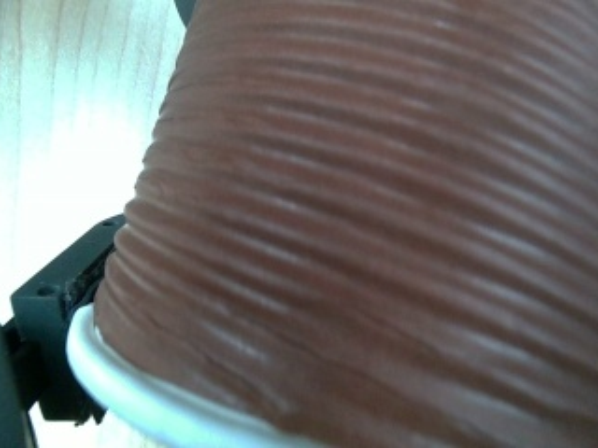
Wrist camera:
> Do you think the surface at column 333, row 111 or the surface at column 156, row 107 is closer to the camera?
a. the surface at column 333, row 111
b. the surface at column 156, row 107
a
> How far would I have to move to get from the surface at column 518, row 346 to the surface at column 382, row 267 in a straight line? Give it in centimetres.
1.9 centimeters
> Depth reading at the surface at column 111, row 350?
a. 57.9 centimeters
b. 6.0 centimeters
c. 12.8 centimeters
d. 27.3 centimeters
b
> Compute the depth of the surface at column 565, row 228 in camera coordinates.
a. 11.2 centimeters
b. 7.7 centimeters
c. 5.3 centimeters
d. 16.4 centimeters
c
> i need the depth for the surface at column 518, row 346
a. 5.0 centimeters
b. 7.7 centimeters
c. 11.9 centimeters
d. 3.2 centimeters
a
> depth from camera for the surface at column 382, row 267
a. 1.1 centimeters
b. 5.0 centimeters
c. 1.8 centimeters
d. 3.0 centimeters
b
